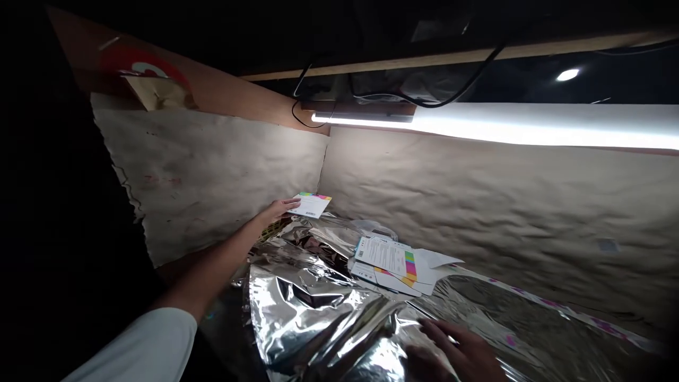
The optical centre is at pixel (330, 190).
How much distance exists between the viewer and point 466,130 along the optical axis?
32.9 centimetres

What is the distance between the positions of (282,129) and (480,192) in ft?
2.136

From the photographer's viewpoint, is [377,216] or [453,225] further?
[377,216]

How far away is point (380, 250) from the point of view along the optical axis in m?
0.593

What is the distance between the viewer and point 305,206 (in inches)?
22.44

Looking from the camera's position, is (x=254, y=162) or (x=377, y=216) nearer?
(x=254, y=162)

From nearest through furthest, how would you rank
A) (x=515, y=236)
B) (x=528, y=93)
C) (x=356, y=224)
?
(x=528, y=93) → (x=515, y=236) → (x=356, y=224)

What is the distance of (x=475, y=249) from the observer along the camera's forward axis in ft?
1.853

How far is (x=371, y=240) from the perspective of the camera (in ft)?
2.095

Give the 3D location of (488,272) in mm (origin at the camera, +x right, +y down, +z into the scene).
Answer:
(540, 372, 569)

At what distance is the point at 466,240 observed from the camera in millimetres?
570

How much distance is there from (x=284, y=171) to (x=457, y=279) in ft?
2.439

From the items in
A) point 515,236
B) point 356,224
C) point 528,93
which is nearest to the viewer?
point 528,93

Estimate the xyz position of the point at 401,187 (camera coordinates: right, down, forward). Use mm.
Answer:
(259, -17, 616)

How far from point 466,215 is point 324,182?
56.6cm

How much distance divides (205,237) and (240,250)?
0.138 meters

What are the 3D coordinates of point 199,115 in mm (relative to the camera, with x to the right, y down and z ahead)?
(-252, -191, 316)

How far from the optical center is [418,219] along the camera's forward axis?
626mm

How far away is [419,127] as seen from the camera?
1.204ft

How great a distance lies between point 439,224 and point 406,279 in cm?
27.4

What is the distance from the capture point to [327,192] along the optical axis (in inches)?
31.75

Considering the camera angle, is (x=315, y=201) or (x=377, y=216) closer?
(x=315, y=201)

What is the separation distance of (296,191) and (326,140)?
0.312 meters
